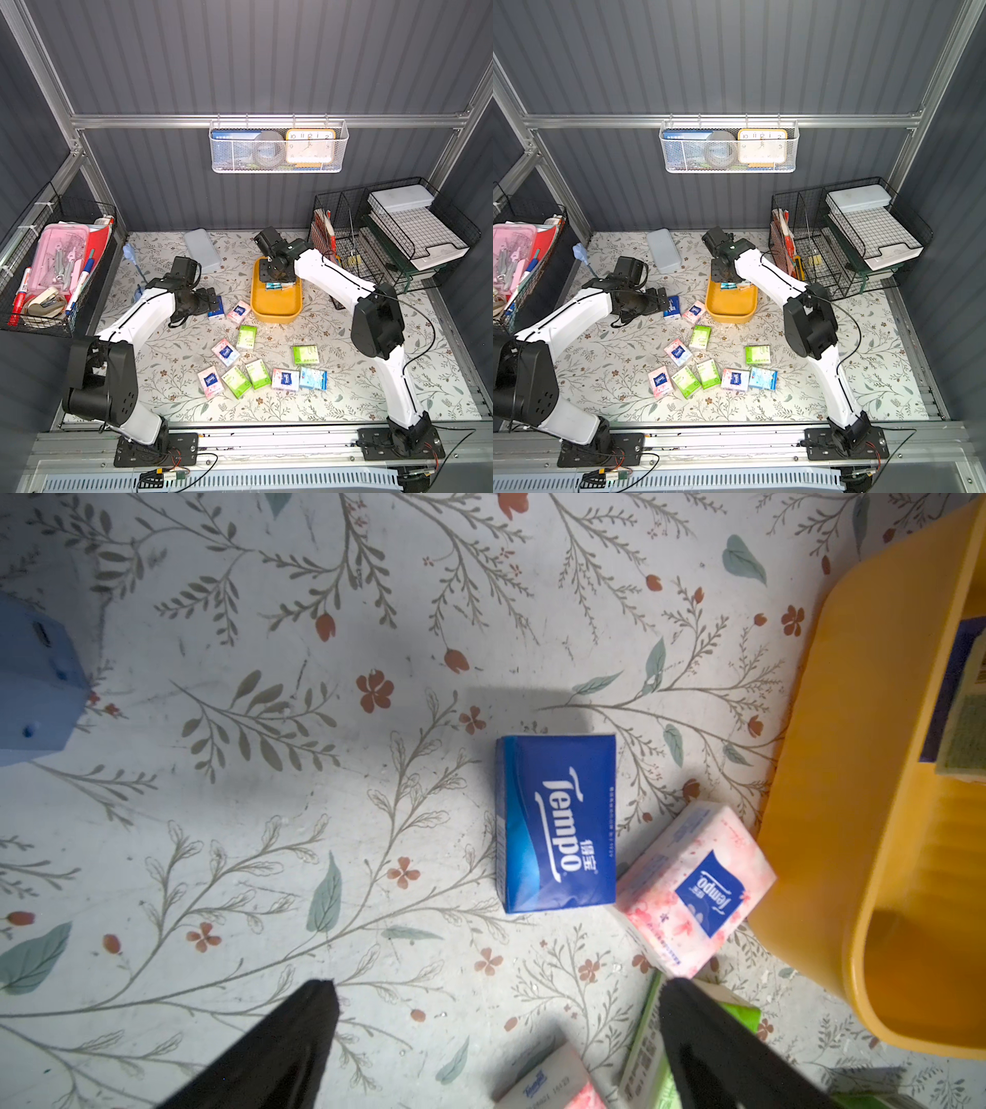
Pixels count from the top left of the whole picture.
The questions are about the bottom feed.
> What's the distance from my viewpoint to the pink packet at pixel [693, 882] (millimetres)?
Approx. 166 mm
> How far does the camera sit from the dark blue packet at pixel [557, 823] (millimetres)?
Approx. 149 mm
> Which is at a greater distance from the camera, the point at [874, 1039] or the point at [212, 628]?
The point at [874, 1039]
> Distance between the dark blue packet at pixel [557, 823] and the pink packet at pixel [693, 882] please
In millimetres, please.
Approx. 76 mm
> Pick the farther one: the point at [628, 564] or the point at [247, 522].
The point at [628, 564]
> How far apart, point to point, are the point at [212, 628] and the point at [874, 1039] (millimetres)?
Approx. 455 mm
